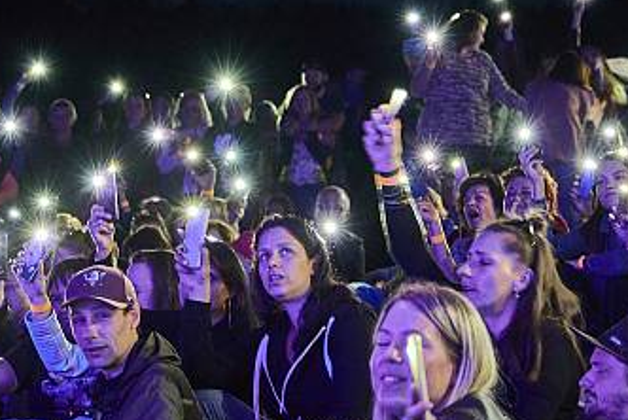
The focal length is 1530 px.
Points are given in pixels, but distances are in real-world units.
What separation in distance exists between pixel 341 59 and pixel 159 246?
1744 centimetres

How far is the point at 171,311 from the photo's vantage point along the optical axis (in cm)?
732

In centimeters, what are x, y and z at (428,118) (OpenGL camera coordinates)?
(83, 67, -1112)

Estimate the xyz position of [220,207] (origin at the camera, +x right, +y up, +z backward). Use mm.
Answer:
(-616, 20, -10119)

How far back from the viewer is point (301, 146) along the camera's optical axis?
12.7 metres

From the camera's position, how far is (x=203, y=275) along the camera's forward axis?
24.4ft

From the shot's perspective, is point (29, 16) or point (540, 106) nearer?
point (540, 106)

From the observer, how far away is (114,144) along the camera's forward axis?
43.7 ft

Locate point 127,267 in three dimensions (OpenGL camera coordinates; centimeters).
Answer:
(-94, -29, -780)

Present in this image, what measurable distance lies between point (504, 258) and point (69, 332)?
106 inches

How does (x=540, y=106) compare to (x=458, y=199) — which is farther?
(x=540, y=106)

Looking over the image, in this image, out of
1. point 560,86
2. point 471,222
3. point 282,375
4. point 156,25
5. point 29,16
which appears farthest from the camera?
point 156,25

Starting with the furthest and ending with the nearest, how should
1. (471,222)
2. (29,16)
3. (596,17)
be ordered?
(596,17) > (29,16) > (471,222)

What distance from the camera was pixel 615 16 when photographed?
34.1 meters

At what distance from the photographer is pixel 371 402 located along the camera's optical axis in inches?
240

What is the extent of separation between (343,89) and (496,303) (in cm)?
829

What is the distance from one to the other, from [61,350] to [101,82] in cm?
1675

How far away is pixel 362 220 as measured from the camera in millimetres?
12866

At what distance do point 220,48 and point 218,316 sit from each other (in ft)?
60.7

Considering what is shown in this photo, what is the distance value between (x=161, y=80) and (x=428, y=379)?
2088cm

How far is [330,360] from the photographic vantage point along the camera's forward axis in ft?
20.3

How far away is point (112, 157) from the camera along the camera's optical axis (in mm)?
12908

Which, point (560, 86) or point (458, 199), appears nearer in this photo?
point (458, 199)
